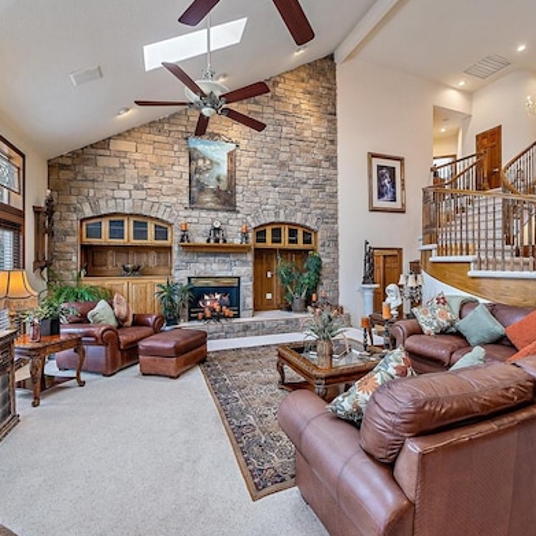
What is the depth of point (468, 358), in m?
1.696
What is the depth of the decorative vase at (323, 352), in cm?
304.9
